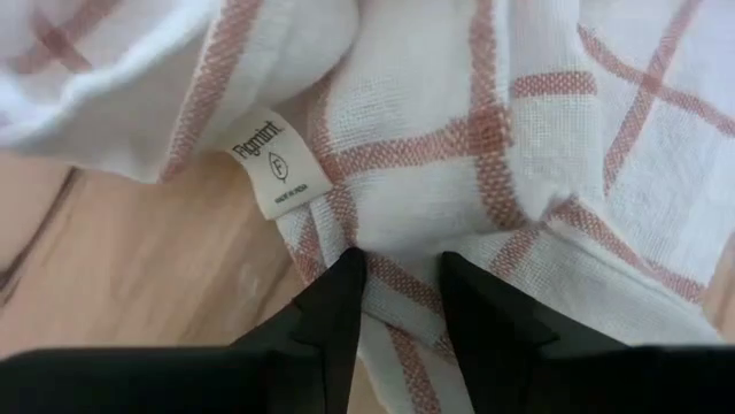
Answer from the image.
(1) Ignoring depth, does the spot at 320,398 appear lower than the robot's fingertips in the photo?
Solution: Yes.
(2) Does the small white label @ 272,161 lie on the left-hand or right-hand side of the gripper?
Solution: That's left.
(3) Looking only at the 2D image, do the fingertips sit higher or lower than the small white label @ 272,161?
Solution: The fingertips are lower in the 2D image.
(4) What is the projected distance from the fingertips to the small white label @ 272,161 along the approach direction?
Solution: 0.6 cm more.
